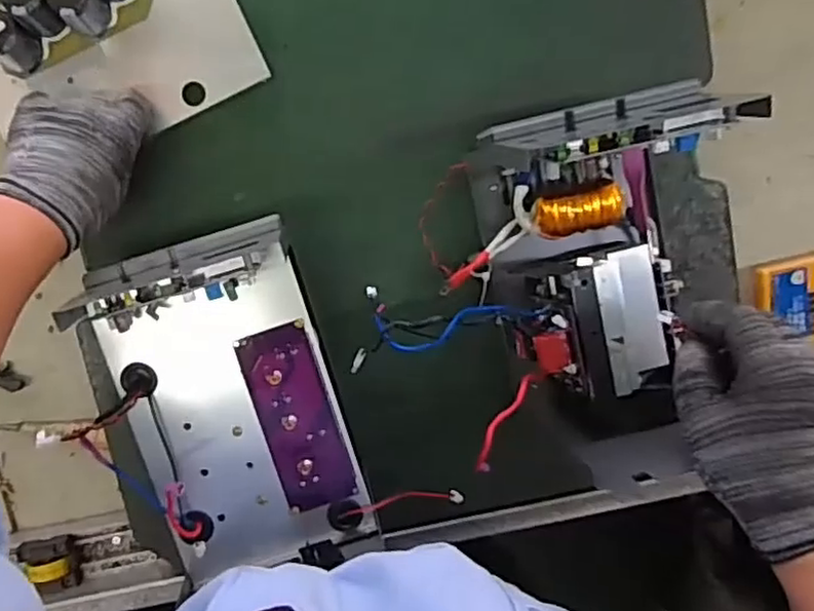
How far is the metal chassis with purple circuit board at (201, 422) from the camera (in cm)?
47.4
